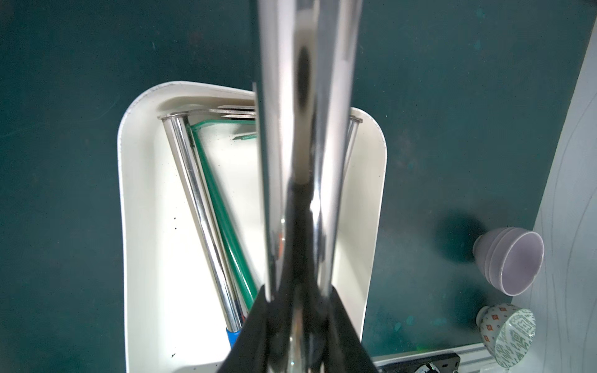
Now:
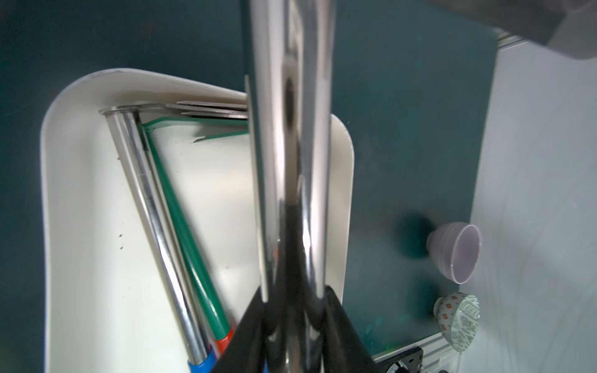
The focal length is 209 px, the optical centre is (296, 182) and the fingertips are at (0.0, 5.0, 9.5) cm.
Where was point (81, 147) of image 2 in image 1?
[145, 147]
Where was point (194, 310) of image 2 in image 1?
[231, 286]
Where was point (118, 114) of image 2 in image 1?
[172, 119]
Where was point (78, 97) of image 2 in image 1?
[143, 107]
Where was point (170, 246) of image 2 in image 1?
[212, 230]
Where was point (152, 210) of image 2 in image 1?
[198, 200]
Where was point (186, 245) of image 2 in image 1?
[225, 230]
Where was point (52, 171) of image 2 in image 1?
[126, 168]
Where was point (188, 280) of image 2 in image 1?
[227, 260]
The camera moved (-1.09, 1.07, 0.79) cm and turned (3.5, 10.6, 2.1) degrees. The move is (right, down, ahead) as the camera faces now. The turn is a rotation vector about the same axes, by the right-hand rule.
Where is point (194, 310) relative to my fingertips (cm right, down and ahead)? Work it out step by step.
Same point in image 1: (231, 286)
Lens distortion: small
Without the rotation = (231, 286) rotated by (-3.5, -10.6, -2.1) degrees = (187, 315)
Shift in x = 187 - 194 = -7 px, too small to triangulate
Estimated depth ≈ 20.6 cm
Right of the camera ≈ -10.0 cm
Down from the camera ≈ 11.8 cm
From the fingertips = (right, down, depth) - fingertips = (-10.0, 11.8, 20.6) - (0.0, 5.0, 9.5) = (-10.0, 6.8, 11.1) cm
Would the fingertips close on that exact spot? no
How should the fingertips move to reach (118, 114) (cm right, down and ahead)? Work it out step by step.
Same point in image 1: (172, 119)
Lens distortion: small
Without the rotation = (172, 119) rotated by (-3.5, -10.6, -2.1) degrees = (113, 131)
Shift in y = 131 - 114 = 17 px
Pixels from centre = 131 - 182 = -51 px
Depth = (focal length × move down - pixels from centre × move ahead) / shift = (209 × 1.07 - (-51) × 0.79) / 17 = (223.63 - (-40.29)) / 17 = 263.92 / 17 = 15.5 cm
Right of the camera ≈ -13.2 cm
Down from the camera ≈ -4.7 cm
From the fingertips = (right, down, depth) - fingertips = (-13.2, -4.7, 15.5) - (0.0, 5.0, 9.5) = (-13.2, -9.7, 6.0) cm
Would the fingertips close on that exact spot? no
